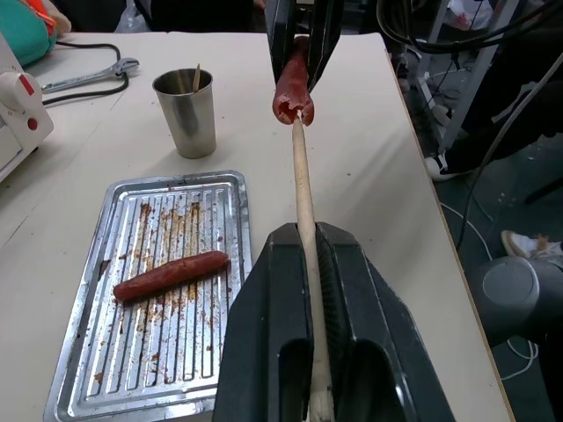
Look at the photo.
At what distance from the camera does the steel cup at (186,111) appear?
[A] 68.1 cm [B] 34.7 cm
[B]
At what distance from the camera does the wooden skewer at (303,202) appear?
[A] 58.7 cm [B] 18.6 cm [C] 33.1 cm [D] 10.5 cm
[D]
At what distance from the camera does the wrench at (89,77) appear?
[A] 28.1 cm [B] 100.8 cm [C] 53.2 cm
[C]
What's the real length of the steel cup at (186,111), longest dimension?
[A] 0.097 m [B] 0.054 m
[A]
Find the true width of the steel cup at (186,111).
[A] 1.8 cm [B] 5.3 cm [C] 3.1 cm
[B]
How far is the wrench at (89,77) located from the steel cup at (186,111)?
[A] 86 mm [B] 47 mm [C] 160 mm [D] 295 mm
[D]
